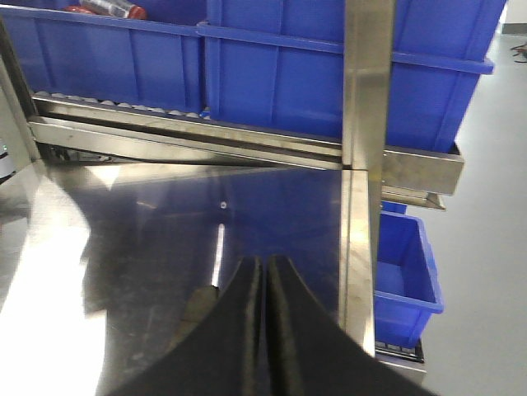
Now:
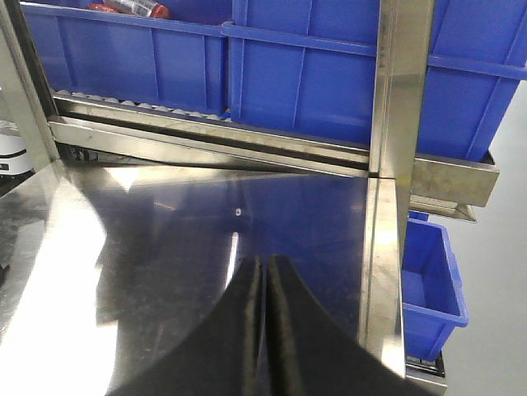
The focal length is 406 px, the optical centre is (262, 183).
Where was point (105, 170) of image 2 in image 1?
[86, 168]
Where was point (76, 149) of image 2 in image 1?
[57, 149]
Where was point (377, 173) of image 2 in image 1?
[350, 165]
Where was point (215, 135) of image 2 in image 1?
[195, 133]
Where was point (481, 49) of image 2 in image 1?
[443, 46]
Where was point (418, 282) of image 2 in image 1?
[398, 273]
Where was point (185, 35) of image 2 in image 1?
[163, 36]
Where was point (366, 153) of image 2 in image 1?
[339, 147]
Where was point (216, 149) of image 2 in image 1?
[196, 146]
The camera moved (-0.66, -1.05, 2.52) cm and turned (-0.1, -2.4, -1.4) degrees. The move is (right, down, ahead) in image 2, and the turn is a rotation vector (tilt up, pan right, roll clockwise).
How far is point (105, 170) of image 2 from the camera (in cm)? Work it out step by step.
Same point in image 1: (86, 168)
Lens distortion: small
With the camera's turn undone = (86, 168) rotated by (0.1, 2.4, 1.4) degrees = (106, 164)
Disparity in y = 164 - 170 = -6 px, too small to triangulate
Depth by eye: about 71.1 cm
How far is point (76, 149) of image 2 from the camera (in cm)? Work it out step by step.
Same point in image 1: (57, 149)
Lens distortion: small
With the camera's turn undone = (57, 149) rotated by (0.1, 2.4, 1.4) degrees = (79, 144)
Disparity in y = 144 - 149 = -5 px, too small to triangulate
Depth by eye: about 78.9 cm
